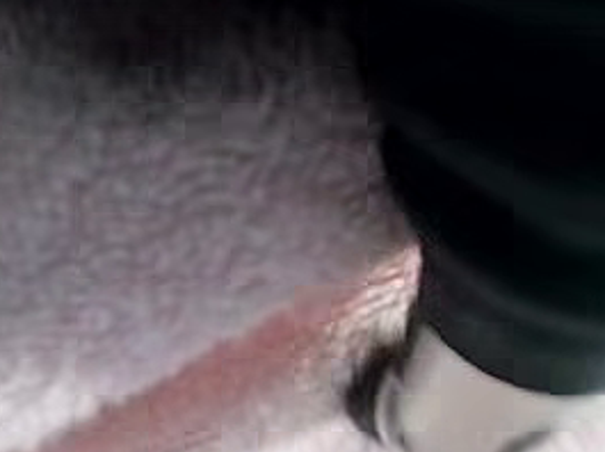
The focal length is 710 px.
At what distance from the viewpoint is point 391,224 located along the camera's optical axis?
0.100m

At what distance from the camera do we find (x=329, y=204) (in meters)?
0.099

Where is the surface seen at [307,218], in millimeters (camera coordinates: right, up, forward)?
(1, 1, 99)

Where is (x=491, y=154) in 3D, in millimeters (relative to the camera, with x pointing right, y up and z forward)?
(19, 7, 74)

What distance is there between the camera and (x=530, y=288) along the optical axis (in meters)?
0.085

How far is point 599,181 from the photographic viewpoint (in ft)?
0.229

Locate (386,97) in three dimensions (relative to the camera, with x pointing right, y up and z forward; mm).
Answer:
(9, 13, 76)

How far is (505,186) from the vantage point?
0.252ft

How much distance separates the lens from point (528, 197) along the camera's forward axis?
7.6 centimetres

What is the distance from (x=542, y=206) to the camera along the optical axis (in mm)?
76

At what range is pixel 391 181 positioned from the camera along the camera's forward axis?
0.288 ft

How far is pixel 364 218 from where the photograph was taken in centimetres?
10.0
